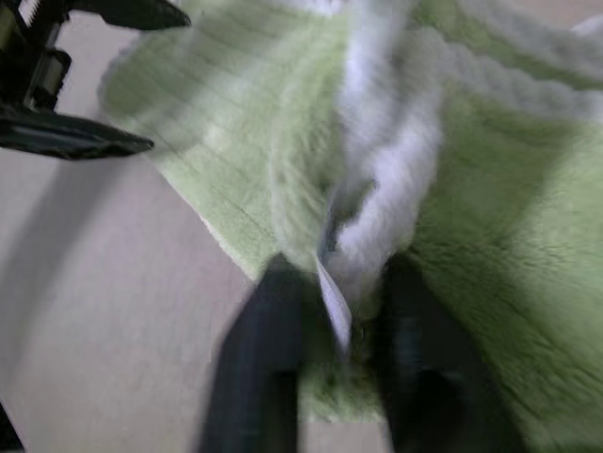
how far is point 64,385 from point 66,277 in real life
(Unit: cm) -> Roughly 6.8cm
Check which of point 20,409 and point 187,189 is farther from the camera. -> Point 20,409
Camera distance of point 357,362 in cm? -> Roughly 7.1cm
how far point 187,189 from point 357,362
(Unit: cm) -> Roughly 9.8cm
What is the distance between the camera and point 66,277 in cm? -> Roughly 24.8cm
the depth at point 75,265 in cm? -> Roughly 24.6cm
distance camera point 64,385
(Unit: cm) -> Roughly 22.3cm
Range to point 538,367 in cm? -> Roughly 7.2cm
